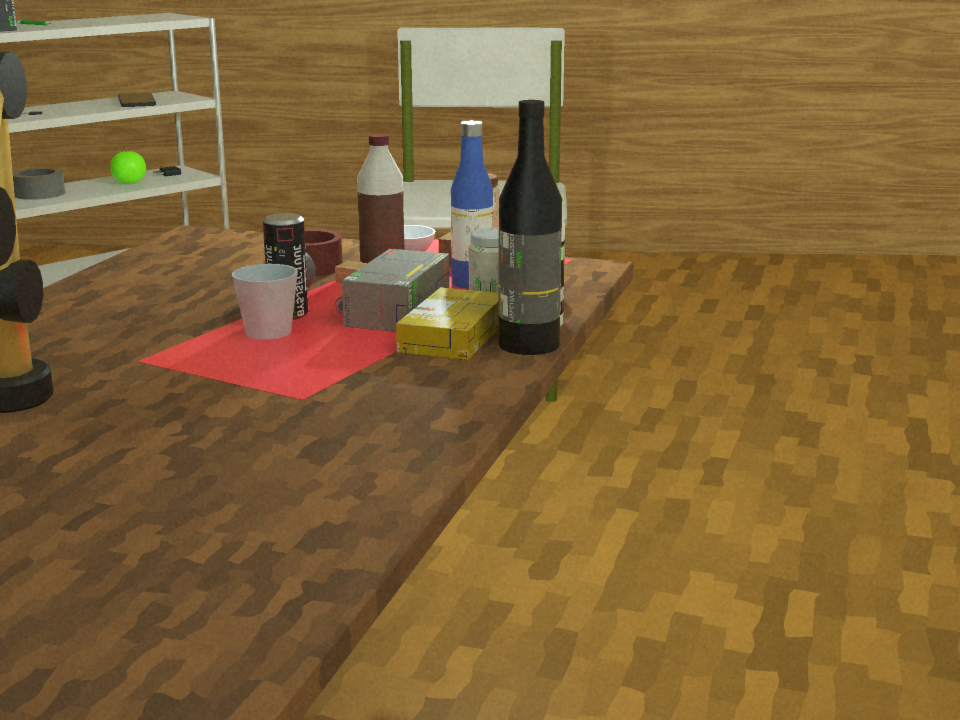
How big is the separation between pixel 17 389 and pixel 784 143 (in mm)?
3365

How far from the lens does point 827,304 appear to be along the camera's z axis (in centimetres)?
388.2

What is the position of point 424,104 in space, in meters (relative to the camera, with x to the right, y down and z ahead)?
(-0.142, -0.656, 3.306)

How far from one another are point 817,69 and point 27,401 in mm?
3382

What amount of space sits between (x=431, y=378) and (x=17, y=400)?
1.500 ft

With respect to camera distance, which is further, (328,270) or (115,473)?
(328,270)

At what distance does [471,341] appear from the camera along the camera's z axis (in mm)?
1557

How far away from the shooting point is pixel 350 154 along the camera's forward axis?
4390mm

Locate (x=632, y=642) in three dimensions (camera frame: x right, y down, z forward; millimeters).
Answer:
(253, 468, 2136)

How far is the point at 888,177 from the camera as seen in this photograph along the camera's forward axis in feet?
14.182

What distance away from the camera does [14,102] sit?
4.410ft

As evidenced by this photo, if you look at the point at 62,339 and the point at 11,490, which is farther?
the point at 62,339

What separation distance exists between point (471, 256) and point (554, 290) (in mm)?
209

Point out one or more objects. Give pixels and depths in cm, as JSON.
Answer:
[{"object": "bottle", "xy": [469, 200], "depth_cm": 179.1}, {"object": "box", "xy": [449, 324], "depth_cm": 156.1}]

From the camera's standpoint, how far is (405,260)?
1.742m

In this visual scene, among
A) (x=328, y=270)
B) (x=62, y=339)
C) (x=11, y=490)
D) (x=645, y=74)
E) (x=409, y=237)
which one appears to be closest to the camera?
(x=11, y=490)

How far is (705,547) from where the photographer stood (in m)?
2.445

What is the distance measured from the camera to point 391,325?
5.423 ft
